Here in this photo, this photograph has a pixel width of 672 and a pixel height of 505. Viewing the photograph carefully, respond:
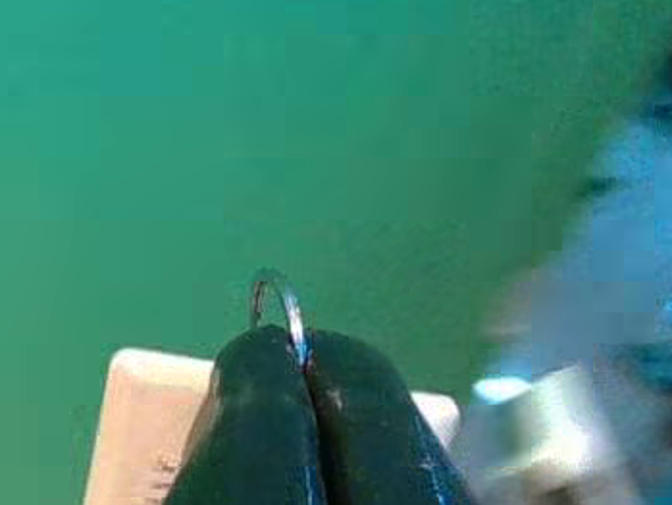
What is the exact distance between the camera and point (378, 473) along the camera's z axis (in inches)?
2.59

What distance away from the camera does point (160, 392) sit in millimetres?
114

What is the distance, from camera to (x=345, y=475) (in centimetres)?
6.6

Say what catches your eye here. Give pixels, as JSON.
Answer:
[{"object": "thin metal key ring", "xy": [276, 295]}]

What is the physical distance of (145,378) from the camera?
11.4 centimetres

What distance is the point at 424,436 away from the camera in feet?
0.242

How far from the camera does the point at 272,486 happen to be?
6.1cm
